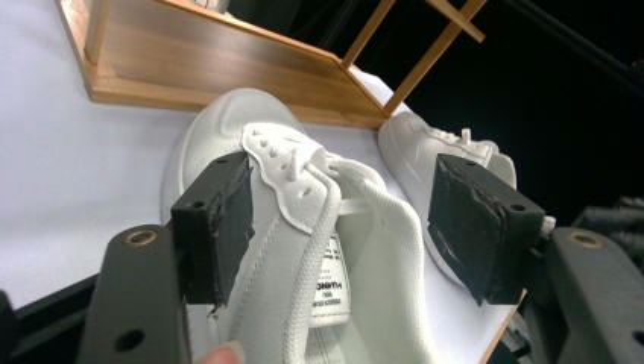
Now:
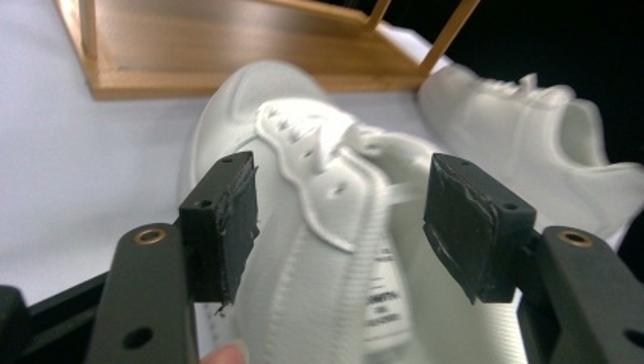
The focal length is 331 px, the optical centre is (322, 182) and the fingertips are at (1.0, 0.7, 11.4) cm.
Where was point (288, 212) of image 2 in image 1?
[266, 208]
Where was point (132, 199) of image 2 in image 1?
[120, 196]
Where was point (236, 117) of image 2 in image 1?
[223, 132]
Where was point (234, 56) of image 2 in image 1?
[221, 79]
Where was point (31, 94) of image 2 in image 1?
[33, 88]
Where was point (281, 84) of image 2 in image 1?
[263, 109]
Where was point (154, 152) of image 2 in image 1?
[142, 154]
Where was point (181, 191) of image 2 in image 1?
[166, 196]
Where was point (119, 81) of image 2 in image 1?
[115, 87]
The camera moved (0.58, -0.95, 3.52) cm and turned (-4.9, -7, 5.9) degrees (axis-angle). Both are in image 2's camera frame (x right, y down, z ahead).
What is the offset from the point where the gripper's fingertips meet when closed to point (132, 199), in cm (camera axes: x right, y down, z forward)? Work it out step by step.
Same point in image 1: (120, 196)
Lens distortion: small
Without the rotation = (120, 196) rotated by (4.9, 7, -5.9) degrees = (173, 185)
Disparity in x = 173 - 132 = 41 px
Pixels from centre = 173 - 322 = -149 px
Depth = (focal length · move right - pixels from centre · move ahead) / disparity = (331 · 0.58 - (-149) · 3.52) / 41 = (191.98 - (-524.48)) / 41 = 716.46 / 41 = 17.5 cm
Right of the camera = (x - centre x) · depth / focal length = (132 - 322) · 17.5 / 331 = -10.0 cm
Down from the camera = (y - centre y) · depth / focal length = (199 - 182) · 17.5 / 331 = 0.9 cm
Offset = (right, down, depth) - fingertips = (-10.0, 0.9, 17.5) - (1.0, 0.7, 11.4) = (-11.0, 0.2, 6.1) cm
Would the fingertips close on that exact spot? no
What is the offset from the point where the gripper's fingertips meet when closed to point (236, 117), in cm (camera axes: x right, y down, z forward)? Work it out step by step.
Same point in image 1: (223, 132)
Lens distortion: small
Without the rotation = (223, 132) rotated by (4.9, 7, -5.9) degrees = (259, 113)
Disparity in x = 259 - 236 = 23 px
Pixels from centre = 259 - 322 = -63 px
Depth = (focal length · move right - pixels from centre · move ahead) / disparity = (331 · 0.58 - (-63) · 3.52) / 23 = (191.98 - (-221.76)) / 23 = 413.74 / 23 = 18.0 cm
Right of the camera = (x - centre x) · depth / focal length = (236 - 322) · 18.0 / 331 = -4.7 cm
Down from the camera = (y - centre y) · depth / focal length = (117 - 182) · 18.0 / 331 = -3.5 cm
Offset = (right, down, depth) - fingertips = (-4.7, -3.5, 18.0) - (1.0, 0.7, 11.4) = (-5.7, -4.2, 6.6) cm
Would the fingertips close on that exact spot? no
